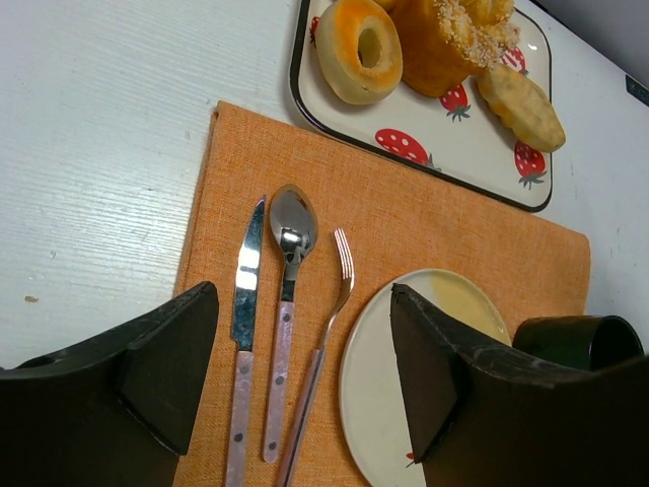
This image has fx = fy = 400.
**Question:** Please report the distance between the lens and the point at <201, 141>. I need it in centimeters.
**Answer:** 30.4 cm

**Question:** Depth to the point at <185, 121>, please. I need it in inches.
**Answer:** 11.8 in

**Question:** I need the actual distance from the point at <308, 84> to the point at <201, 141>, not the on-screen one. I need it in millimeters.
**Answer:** 114 mm

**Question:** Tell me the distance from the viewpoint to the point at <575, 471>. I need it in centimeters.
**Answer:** 4.8 cm

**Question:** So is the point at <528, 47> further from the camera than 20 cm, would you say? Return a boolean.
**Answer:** True

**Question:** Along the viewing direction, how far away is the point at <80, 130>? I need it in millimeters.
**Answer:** 266 mm

